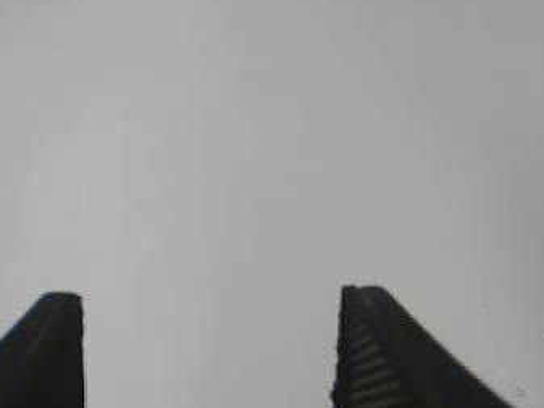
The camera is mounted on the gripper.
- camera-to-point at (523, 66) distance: 53.3 cm
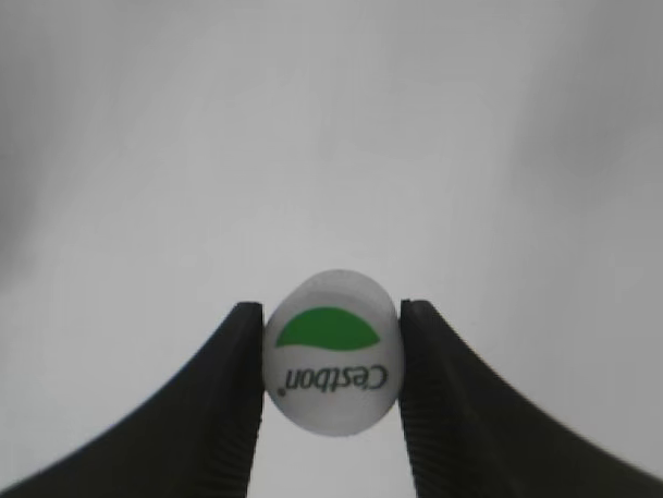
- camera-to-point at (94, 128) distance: 22.2 cm
